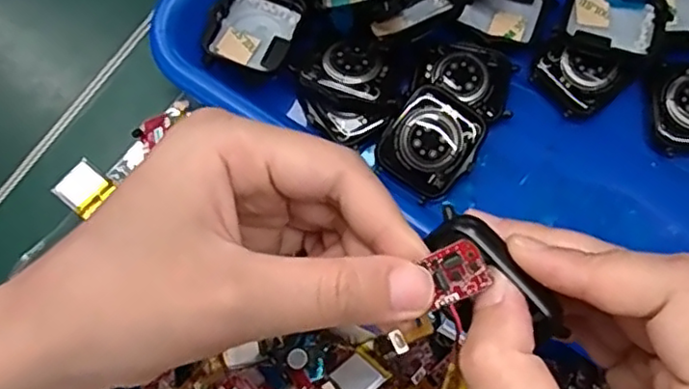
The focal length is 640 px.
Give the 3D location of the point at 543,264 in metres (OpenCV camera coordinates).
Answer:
(0.051, 0.018, 0.160)

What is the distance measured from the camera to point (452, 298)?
17.2 cm

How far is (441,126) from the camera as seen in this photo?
0.258 meters

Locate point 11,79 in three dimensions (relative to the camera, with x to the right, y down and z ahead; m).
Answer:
(-0.156, -0.054, 0.310)

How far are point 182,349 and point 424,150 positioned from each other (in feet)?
0.437

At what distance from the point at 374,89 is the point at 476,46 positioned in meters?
0.053

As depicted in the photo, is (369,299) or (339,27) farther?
(339,27)

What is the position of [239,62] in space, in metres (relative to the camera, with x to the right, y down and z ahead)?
(-0.044, -0.056, 0.272)

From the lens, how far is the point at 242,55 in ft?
0.898

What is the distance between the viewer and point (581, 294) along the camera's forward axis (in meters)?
0.156

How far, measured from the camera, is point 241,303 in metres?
0.158

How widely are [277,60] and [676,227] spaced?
0.184 metres

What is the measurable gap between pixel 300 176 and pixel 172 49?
0.115 m

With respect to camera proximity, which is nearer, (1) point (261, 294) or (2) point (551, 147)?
(1) point (261, 294)

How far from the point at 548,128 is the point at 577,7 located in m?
0.056

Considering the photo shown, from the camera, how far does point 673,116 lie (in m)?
0.264

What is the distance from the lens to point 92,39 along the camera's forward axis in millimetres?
315

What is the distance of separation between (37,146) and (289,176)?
175 millimetres

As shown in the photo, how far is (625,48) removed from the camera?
0.265 meters

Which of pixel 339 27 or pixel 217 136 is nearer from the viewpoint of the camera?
pixel 217 136

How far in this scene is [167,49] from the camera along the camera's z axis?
0.260 m

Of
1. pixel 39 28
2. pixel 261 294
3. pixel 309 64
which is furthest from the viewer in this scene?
pixel 39 28

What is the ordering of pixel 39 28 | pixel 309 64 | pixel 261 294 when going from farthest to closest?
pixel 39 28 → pixel 309 64 → pixel 261 294
